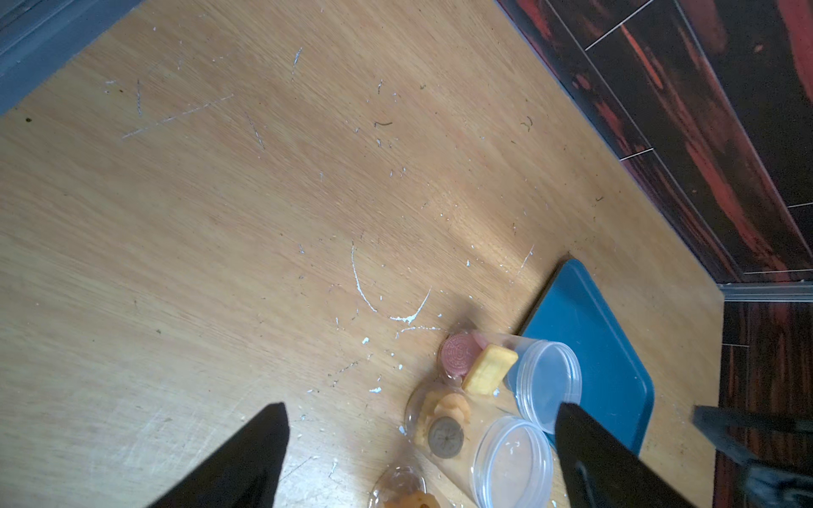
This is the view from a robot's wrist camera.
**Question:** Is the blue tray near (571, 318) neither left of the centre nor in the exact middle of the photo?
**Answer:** Yes

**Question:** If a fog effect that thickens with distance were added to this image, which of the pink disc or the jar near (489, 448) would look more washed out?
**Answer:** The pink disc

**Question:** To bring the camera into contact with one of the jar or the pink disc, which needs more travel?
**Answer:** The pink disc

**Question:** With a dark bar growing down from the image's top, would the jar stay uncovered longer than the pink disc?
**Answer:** Yes

